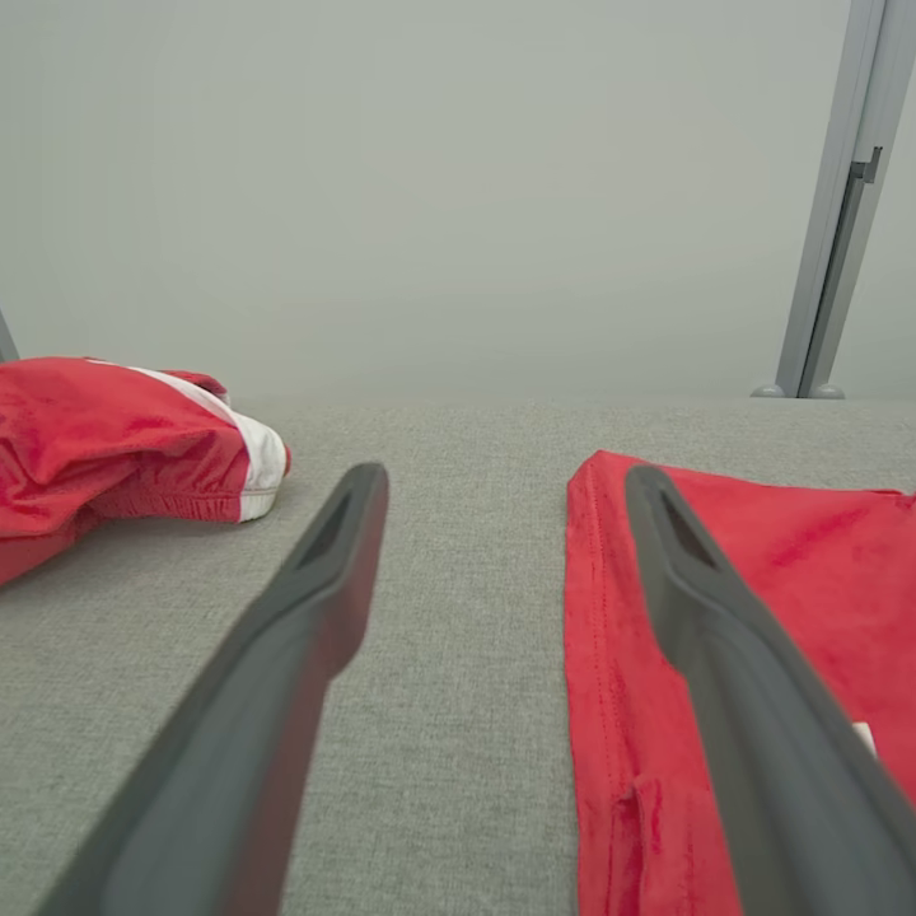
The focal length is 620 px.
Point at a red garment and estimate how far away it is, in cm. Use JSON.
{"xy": [76, 443], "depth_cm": 26.3}
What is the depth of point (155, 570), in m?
0.29
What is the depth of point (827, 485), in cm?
33.3
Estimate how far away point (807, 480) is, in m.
0.34
